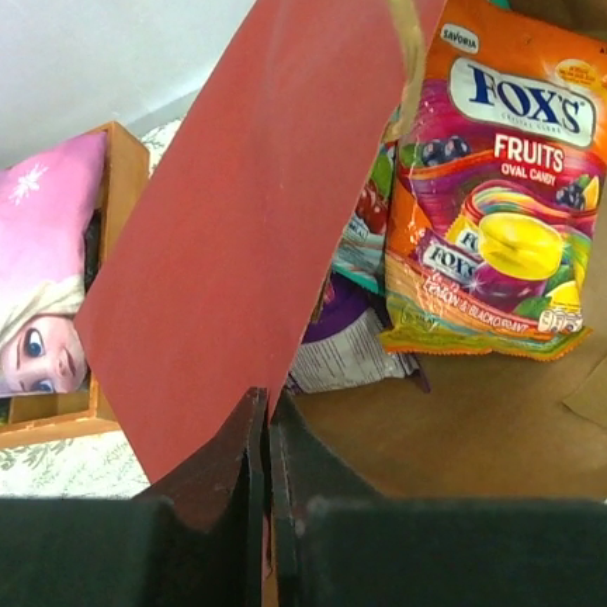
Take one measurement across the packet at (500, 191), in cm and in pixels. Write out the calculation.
True span ≈ 17.0 cm
Opposite edges: (474, 352), (528, 18)
Apparent span = sqrt((528 - 474)^2 + (352 - 18)^2) = 338 px
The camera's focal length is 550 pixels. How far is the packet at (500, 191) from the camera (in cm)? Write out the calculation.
Distance from the camera = focal length * true span / apparent span = 550 * 17.0 / 338 = 27.7 cm
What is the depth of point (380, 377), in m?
0.326
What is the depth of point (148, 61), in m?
0.467
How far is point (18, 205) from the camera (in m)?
0.442
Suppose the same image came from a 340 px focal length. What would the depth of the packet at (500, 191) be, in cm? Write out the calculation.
Distance from the camera = focal length * true span / apparent span = 340 * 17.0 / 338 = 17.1 cm
